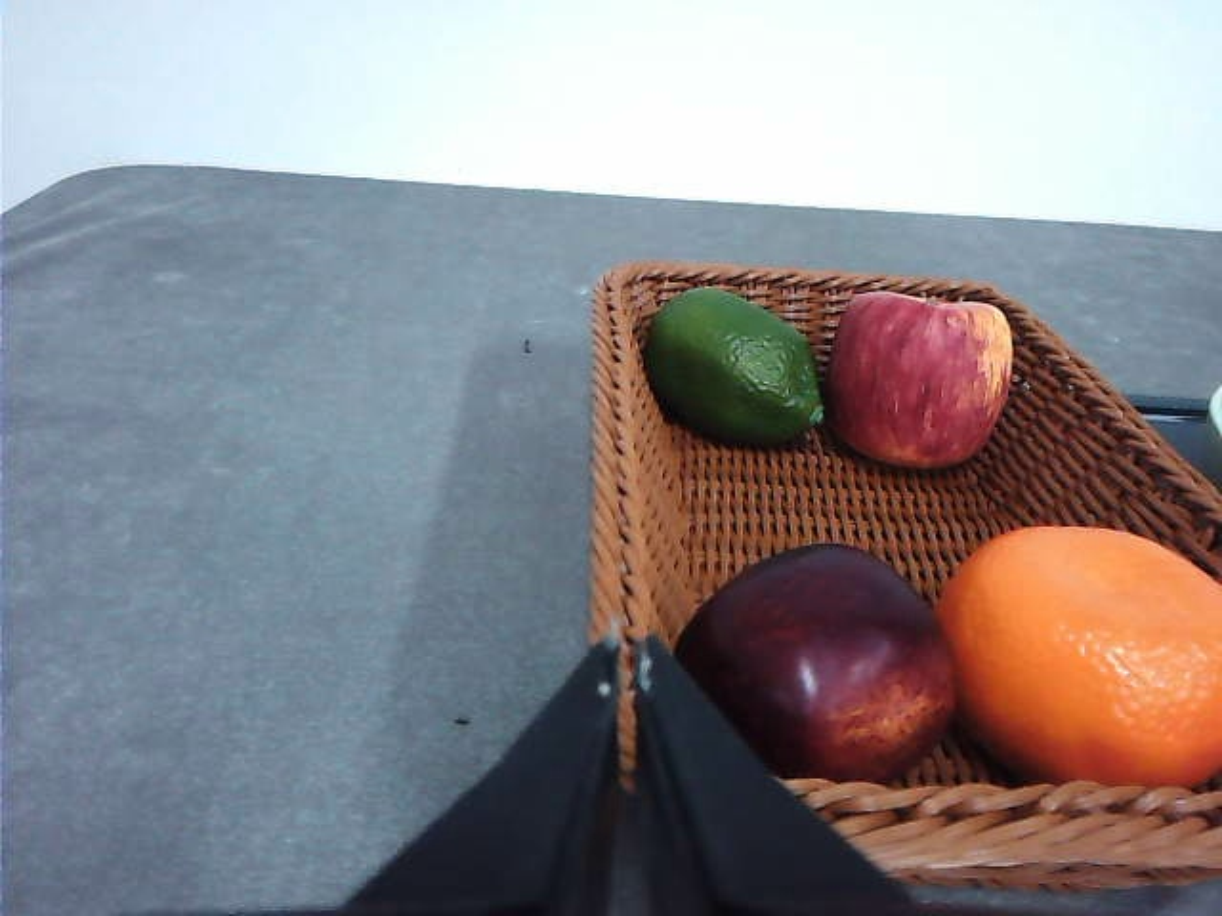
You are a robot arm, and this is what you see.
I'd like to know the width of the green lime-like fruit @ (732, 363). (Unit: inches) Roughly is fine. 2in
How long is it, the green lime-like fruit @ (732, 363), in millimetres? 83mm
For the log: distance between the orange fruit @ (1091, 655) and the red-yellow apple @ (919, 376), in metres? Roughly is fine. 0.15m
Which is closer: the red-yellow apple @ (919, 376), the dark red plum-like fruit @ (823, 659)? The dark red plum-like fruit
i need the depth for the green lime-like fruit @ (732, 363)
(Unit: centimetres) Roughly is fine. 35cm
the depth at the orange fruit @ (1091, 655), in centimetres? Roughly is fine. 21cm
